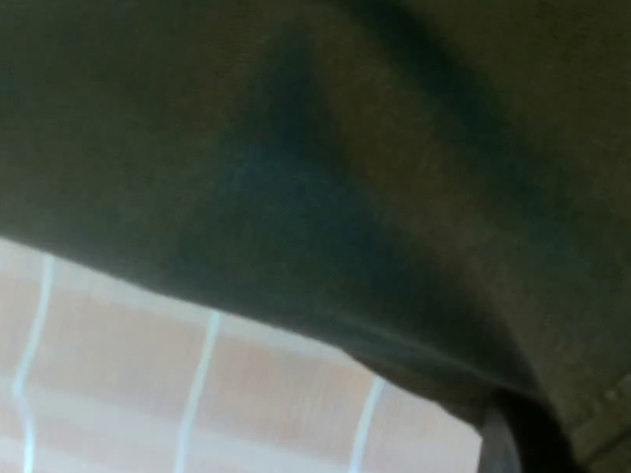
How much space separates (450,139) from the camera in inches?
4.76

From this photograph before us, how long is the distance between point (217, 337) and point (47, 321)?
0.048 meters

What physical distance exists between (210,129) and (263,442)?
10.8 centimetres

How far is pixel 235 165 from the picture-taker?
12.7 centimetres

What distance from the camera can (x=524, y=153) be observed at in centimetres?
11.9

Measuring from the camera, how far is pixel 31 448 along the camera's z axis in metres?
0.212

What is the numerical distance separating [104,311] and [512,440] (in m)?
0.125

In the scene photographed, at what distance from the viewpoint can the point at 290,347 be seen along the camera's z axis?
18.6 cm

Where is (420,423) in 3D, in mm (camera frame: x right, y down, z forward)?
(29, 51, 190)

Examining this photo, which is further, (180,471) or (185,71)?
(180,471)

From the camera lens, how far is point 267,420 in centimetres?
19.7

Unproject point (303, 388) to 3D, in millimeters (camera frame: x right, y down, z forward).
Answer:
(-3, 42, 191)

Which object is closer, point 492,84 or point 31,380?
point 492,84

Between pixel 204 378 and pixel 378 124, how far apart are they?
101 mm

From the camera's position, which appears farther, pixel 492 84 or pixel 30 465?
pixel 30 465

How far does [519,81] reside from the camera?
0.120 metres

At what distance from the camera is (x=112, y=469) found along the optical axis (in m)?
0.212

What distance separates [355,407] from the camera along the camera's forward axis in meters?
0.191

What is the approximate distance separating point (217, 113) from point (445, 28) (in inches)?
1.66

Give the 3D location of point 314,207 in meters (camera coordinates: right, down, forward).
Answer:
(0.000, -0.005, 0.127)

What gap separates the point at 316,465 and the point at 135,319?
0.221ft
